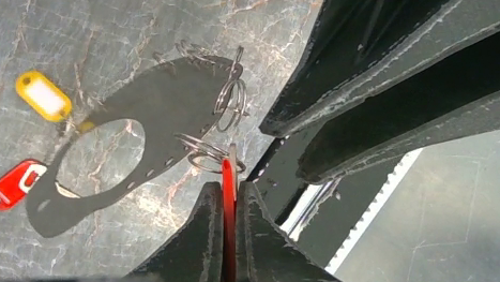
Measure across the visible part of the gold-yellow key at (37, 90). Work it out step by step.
Physical size ≈ 4.3 cm
Edges: (21, 74), (65, 117)
Apparent size = sqrt((65 - 21)^2 + (117 - 74)^2) = 62 px
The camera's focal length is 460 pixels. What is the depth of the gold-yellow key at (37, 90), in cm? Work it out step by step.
Depth = focal length * physical size / apparent size = 460 * 4.3 / 62 = 31.9 cm
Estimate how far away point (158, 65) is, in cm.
36.6
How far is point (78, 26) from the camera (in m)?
0.344
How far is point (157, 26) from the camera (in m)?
0.360
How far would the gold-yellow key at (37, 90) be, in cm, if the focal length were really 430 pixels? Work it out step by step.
Depth = focal length * physical size / apparent size = 430 * 4.3 / 62 = 29.8 cm
